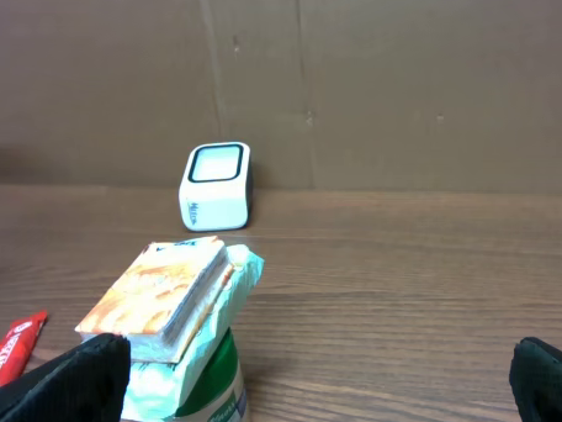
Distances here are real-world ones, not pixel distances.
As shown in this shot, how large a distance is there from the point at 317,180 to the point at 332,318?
12.44 inches

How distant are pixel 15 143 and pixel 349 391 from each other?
81.4 cm

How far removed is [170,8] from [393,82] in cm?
33.9

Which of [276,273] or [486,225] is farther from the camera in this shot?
[486,225]

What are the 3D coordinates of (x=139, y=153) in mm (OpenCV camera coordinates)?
(-247, -102, 735)

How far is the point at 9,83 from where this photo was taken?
0.758 metres

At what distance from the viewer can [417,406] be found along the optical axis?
0.273 m

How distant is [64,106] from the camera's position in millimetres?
742

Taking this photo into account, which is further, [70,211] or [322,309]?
[70,211]

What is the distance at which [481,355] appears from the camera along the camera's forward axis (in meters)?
0.303

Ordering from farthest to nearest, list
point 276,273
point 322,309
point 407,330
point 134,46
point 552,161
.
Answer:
point 134,46
point 552,161
point 276,273
point 322,309
point 407,330

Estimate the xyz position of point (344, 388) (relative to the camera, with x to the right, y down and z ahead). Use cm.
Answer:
(4.8, 13.3, 29.7)

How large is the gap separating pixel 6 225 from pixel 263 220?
0.405 m

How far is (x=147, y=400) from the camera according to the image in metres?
0.197

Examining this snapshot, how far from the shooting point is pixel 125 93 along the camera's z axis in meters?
0.687

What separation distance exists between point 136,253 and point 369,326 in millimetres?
319

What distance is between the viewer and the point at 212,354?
0.232 meters

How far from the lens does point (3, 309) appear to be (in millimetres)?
451

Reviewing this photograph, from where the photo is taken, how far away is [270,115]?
0.619 m

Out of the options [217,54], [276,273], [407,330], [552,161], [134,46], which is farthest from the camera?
[134,46]

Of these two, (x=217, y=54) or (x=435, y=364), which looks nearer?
(x=435, y=364)

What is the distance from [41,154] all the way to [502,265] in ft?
2.700

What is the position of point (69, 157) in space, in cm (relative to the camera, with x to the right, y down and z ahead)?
(-39.6, -10.1, 79.5)
